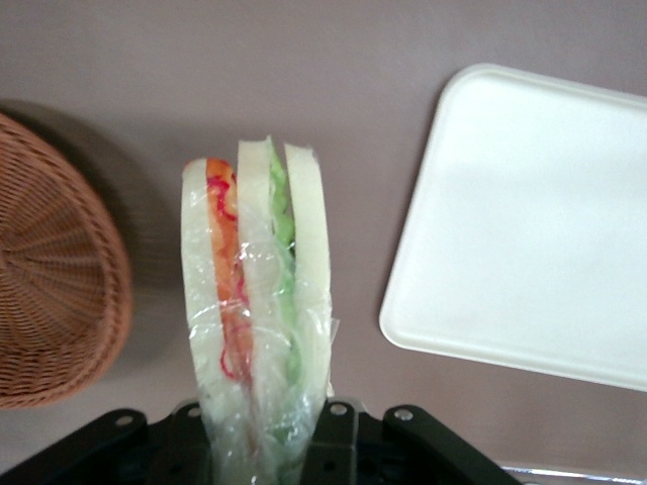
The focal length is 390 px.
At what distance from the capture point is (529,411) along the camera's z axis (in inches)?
17.25

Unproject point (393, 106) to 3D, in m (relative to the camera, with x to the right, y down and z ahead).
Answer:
(0.057, -0.118, 0.328)

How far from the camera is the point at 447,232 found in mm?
362

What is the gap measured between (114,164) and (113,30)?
108 millimetres

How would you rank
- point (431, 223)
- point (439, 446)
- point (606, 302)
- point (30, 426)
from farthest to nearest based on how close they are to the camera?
point (30, 426), point (606, 302), point (431, 223), point (439, 446)

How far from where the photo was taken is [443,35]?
30.8 cm

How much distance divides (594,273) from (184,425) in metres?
0.400

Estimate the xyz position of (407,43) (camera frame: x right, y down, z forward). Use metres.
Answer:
(0.065, -0.162, 0.311)

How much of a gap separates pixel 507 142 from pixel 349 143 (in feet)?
0.446

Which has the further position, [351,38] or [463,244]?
[463,244]

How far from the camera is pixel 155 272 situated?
1.266 feet

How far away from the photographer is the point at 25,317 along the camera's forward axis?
39.1 centimetres

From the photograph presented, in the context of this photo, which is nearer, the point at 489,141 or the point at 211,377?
the point at 211,377

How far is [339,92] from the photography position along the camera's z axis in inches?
12.79

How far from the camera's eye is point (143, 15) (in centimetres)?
30.8

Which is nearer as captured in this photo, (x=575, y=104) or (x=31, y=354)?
(x=575, y=104)

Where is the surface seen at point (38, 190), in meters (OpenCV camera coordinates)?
(-0.253, -0.050, 0.343)

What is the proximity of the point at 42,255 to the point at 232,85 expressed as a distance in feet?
0.781

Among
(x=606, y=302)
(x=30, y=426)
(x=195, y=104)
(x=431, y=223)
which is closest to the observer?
(x=195, y=104)

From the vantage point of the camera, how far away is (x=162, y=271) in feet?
1.264

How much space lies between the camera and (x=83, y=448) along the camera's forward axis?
9.8 centimetres

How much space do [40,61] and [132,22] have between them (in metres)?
0.085

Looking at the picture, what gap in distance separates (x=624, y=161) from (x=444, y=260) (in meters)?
0.173
